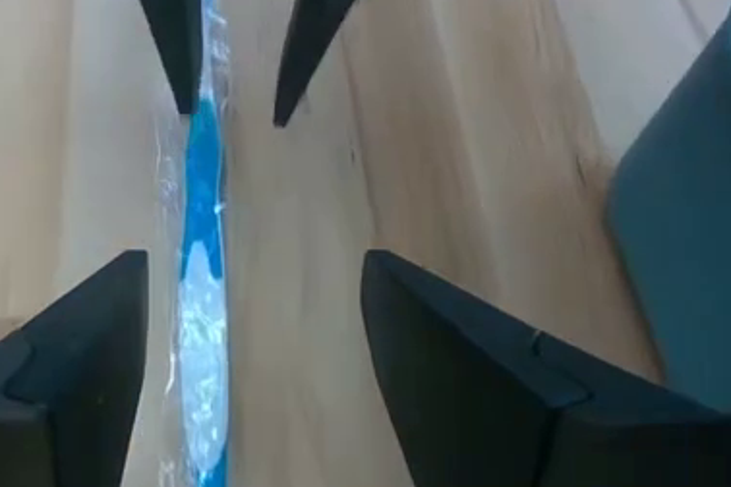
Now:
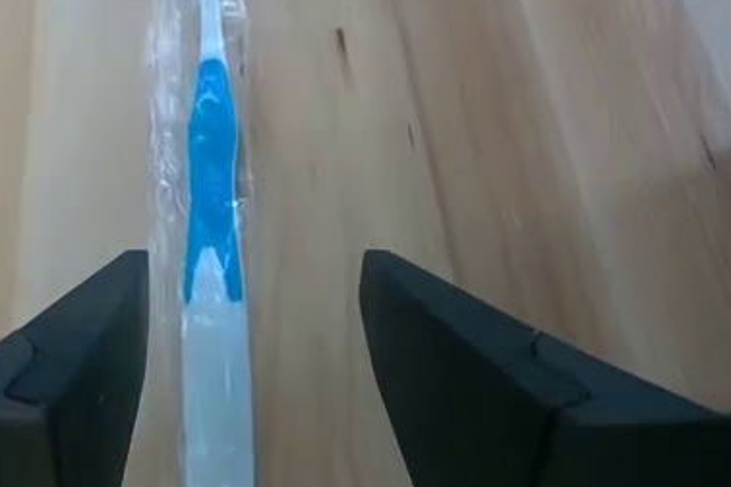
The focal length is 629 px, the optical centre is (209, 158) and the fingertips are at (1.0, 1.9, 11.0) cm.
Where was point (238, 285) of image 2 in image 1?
[220, 270]
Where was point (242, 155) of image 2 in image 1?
[224, 173]
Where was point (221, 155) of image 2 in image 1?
[209, 173]
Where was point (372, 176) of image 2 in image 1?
[322, 188]
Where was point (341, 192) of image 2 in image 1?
[299, 200]
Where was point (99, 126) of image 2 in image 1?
[118, 152]
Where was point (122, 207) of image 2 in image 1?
[134, 209]
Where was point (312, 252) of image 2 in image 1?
[275, 245]
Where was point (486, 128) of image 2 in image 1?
[410, 151]
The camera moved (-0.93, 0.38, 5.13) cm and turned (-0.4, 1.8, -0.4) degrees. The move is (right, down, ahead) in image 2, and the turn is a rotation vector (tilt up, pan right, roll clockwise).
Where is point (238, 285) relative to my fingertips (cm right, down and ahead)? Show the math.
Match in image 1: (220, 270)
Lens distortion: small
Corrected for the turn = (220, 270) rotated by (0.4, -1.8, 0.4) degrees = (199, 265)
Disparity in x = 199 - 238 = -39 px
Pixels from centre = 199 - 209 = -10 px
Depth = (focal length * move right - pixels from centre * move ahead) / disparity = (629 * (-0.93) - (-10) * 5.13) / (-39) = (-584.97 - (-51.3)) / (-39) = -533.67 / (-39) = 13.7 cm
Right of the camera = (x - centre x) * depth / focal length = (238 - 209) * 13.7 / 629 = 0.6 cm
Down from the camera = (y - centre y) * depth / focal length = (285 - 158) * 13.7 / 629 = 2.8 cm
Offset = (right, down, depth) - fingertips = (0.6, 2.8, 13.7) - (1.0, 1.9, 11.0) = (-0.4, 0.9, 2.7) cm
Would the fingertips close on that exact spot? no
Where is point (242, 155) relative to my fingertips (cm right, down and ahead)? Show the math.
Match in image 1: (224, 173)
Lens distortion: small
Corrected for the turn = (224, 173) rotated by (0.4, -1.8, 0.4) degrees = (204, 169)
Disparity in x = 204 - 242 = -38 px
Pixels from centre = 204 - 209 = -5 px
Depth = (focal length * move right - pixels from centre * move ahead) / disparity = (629 * (-0.93) - (-5) * 5.13) / (-38) = (-584.97 - (-25.65)) / (-38) = -559.32 / (-38) = 14.7 cm
Right of the camera = (x - centre x) * depth / focal length = (242 - 209) * 14.7 / 629 = 0.8 cm
Down from the camera = (y - centre y) * depth / focal length = (155 - 158) * 14.7 / 629 = -0.1 cm
Offset = (right, down, depth) - fingertips = (0.8, -0.1, 14.7) - (1.0, 1.9, 11.0) = (-0.2, -2.0, 3.7) cm
Would the fingertips close on that exact spot? no
